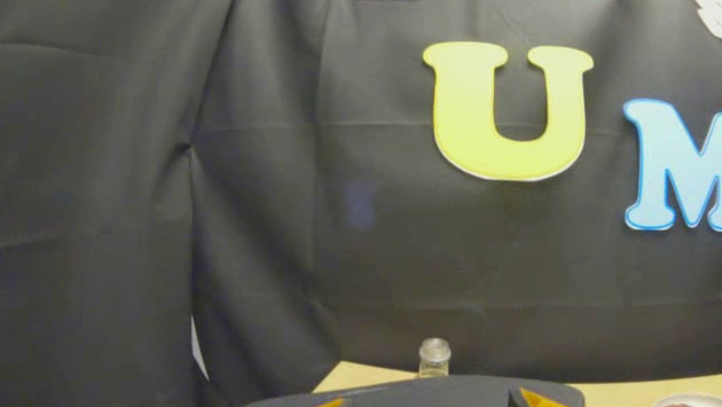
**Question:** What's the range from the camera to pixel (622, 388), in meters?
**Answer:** The camera is 0.511 m from pixel (622, 388).

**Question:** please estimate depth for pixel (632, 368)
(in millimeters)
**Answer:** That's 561 mm.

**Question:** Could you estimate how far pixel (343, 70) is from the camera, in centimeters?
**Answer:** Close to 76.9 cm.

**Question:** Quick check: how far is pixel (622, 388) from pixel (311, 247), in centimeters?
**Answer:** Straight line: 75.0 cm.

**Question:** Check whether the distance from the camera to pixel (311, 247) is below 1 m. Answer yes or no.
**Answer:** Yes.

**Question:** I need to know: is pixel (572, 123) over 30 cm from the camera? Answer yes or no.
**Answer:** Yes.

